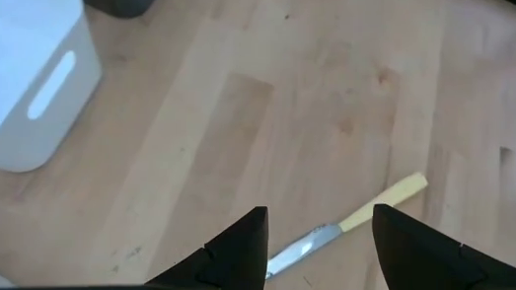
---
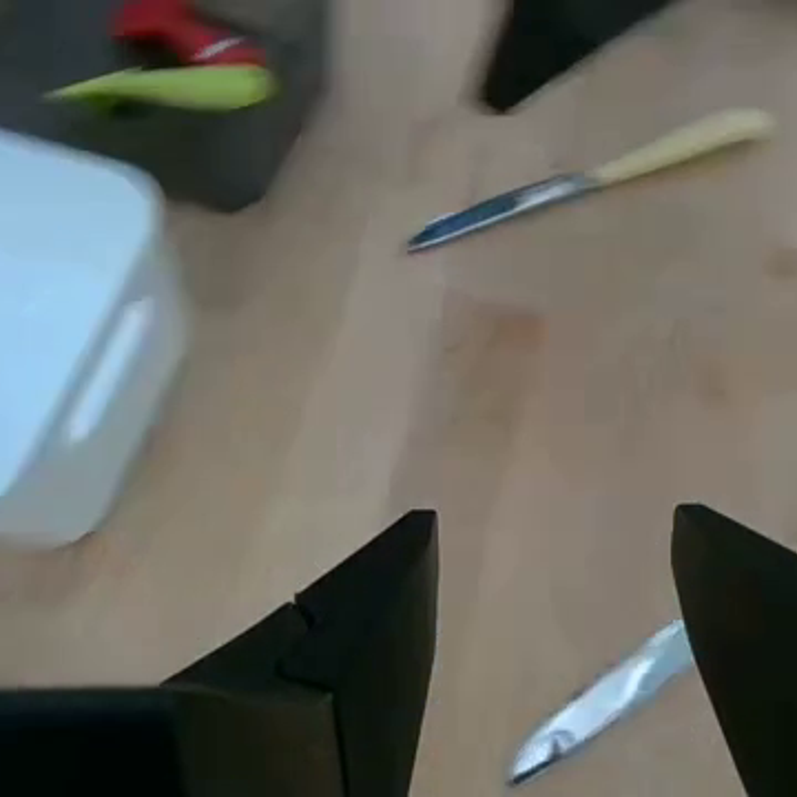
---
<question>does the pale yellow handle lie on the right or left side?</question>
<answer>right</answer>
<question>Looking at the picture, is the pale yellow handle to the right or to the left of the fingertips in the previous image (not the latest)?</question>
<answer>right</answer>
